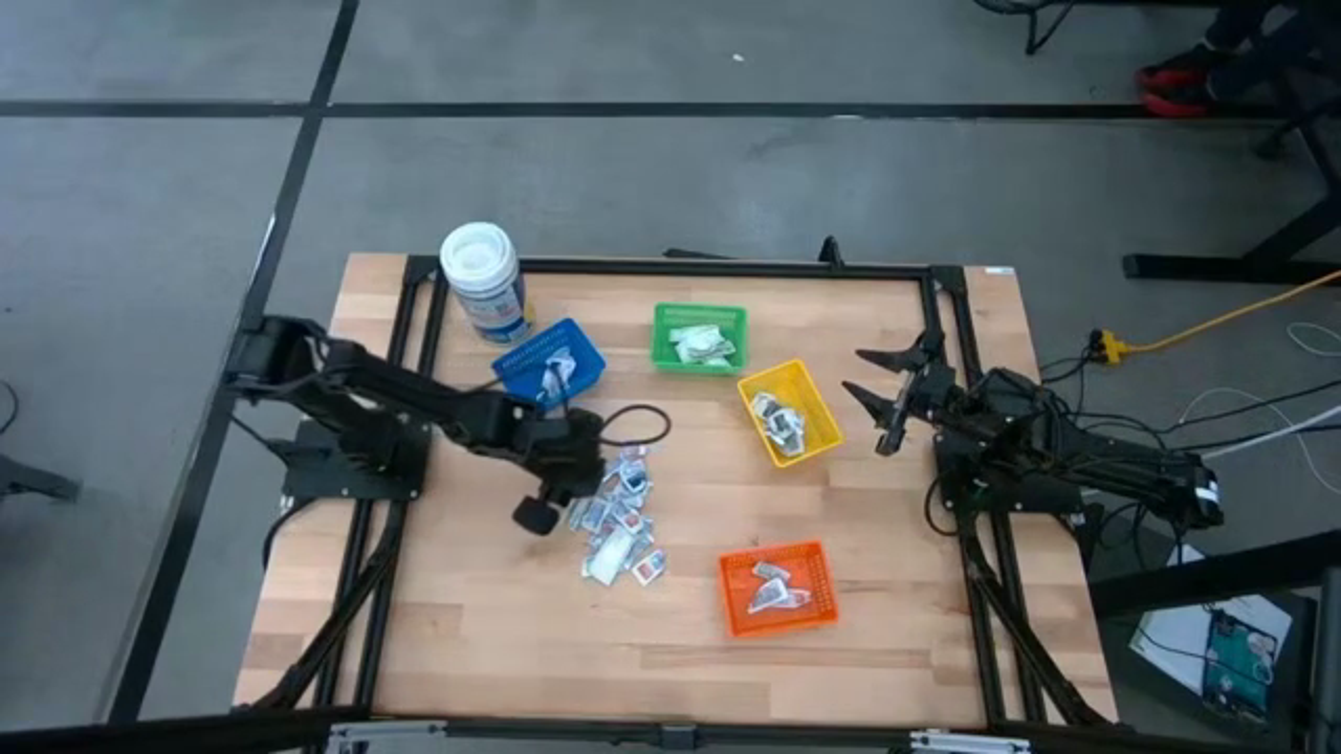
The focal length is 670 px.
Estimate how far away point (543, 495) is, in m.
0.94
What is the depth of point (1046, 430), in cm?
85.8
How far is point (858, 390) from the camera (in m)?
0.91
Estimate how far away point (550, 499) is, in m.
0.94
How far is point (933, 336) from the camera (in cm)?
90.0
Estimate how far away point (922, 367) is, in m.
0.91
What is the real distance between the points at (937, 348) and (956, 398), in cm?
7.3
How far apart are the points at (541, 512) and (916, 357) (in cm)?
55.4
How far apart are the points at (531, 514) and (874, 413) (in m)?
0.49
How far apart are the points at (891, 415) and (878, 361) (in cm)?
8.6
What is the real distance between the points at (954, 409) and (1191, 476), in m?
0.30
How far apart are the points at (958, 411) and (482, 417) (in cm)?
60.4
